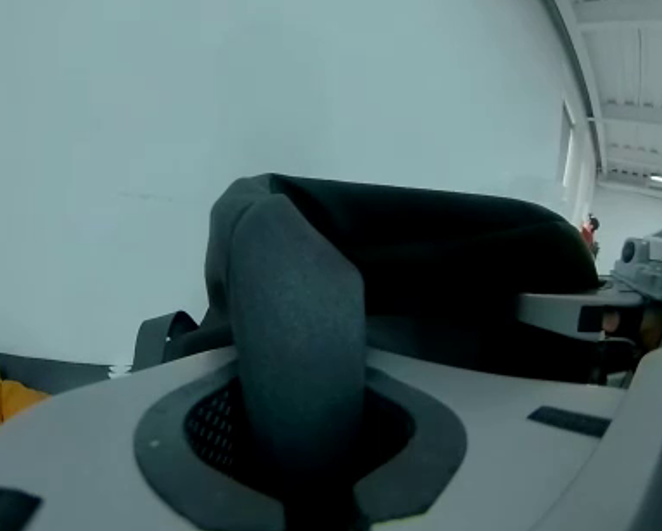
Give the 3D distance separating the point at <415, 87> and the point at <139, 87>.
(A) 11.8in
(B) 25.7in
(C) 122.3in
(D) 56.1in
B

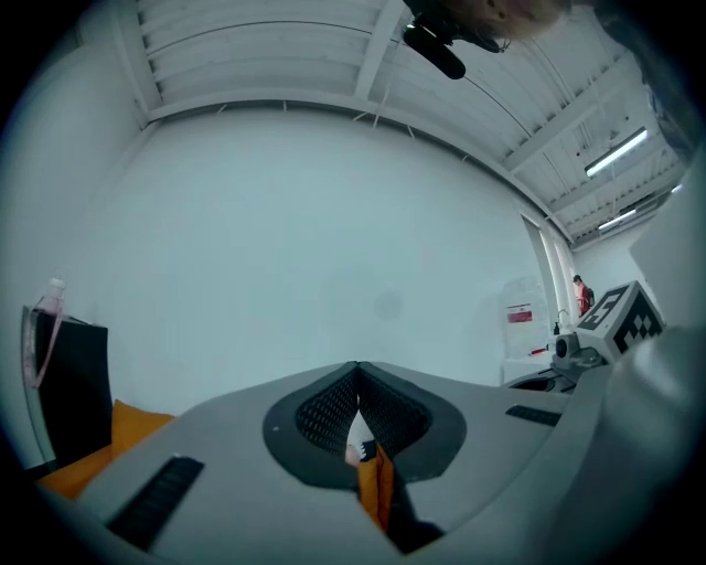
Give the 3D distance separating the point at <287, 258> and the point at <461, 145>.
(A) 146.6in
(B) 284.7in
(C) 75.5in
C

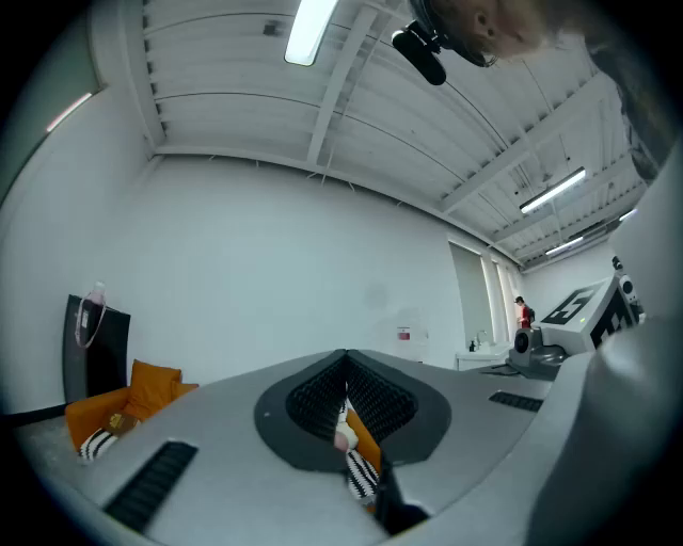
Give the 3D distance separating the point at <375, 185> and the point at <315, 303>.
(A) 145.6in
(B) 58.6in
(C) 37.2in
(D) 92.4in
B

